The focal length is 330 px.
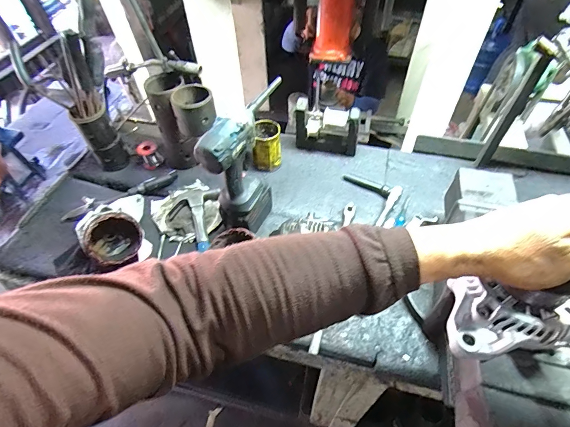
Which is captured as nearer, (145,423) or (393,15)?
(145,423)

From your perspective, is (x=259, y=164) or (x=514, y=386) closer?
(x=514, y=386)

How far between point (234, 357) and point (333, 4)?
89.8 cm

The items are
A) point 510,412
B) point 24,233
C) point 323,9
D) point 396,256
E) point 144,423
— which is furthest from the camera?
point 144,423

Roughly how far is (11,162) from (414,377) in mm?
2154

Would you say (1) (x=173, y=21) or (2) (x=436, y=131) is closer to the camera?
(2) (x=436, y=131)

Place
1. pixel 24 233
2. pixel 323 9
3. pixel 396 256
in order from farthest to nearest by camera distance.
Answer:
pixel 323 9 → pixel 24 233 → pixel 396 256

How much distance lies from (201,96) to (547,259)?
0.66 meters

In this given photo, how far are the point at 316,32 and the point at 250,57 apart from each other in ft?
0.98

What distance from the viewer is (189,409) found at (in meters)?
1.19

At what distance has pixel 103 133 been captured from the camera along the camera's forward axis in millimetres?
784

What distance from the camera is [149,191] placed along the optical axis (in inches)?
32.34

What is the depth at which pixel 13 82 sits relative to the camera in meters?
1.60

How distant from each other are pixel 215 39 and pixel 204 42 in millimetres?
31

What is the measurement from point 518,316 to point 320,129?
637 mm

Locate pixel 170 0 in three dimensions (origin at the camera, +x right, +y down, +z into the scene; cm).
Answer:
(-66.9, -124.4, 195.0)

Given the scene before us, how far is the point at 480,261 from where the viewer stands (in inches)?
10.66

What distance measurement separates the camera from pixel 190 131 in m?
0.77

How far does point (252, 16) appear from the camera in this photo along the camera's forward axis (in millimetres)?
1057

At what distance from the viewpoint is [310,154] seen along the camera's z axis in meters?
0.90

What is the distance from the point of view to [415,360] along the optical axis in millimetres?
578

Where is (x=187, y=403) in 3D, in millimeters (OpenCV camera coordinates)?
(-347, 679, 1193)

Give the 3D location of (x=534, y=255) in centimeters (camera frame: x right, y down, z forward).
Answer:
(19.1, 3.2, 25.3)
